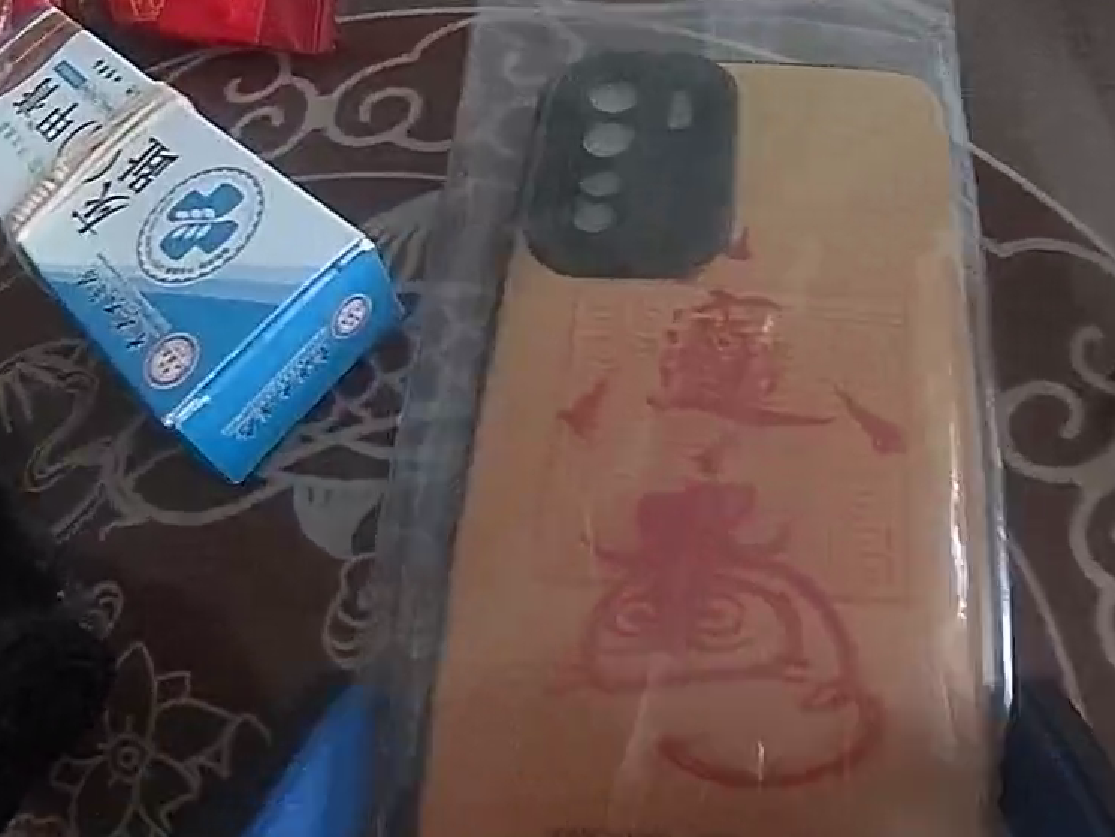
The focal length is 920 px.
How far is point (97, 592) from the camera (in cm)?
12.9
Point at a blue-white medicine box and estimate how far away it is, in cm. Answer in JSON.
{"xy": [209, 277], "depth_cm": 12.5}
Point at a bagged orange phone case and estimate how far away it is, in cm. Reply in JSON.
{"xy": [707, 824], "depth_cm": 10.2}
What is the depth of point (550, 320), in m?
0.13
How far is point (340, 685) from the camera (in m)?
0.11
